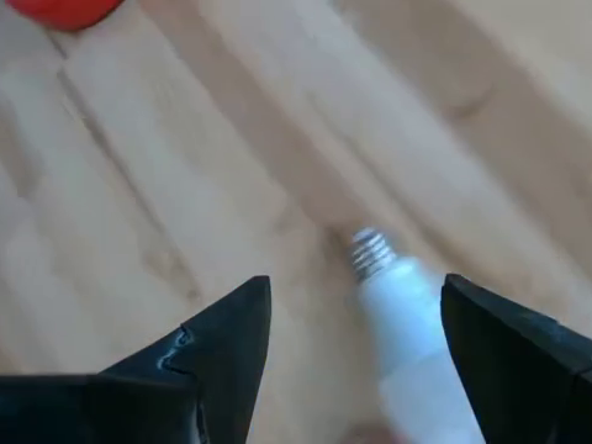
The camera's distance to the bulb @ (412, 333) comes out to one hundred ninety-four millimetres.
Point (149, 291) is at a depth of two hundred seventy-five millimetres.
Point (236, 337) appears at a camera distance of seventy-five millimetres.
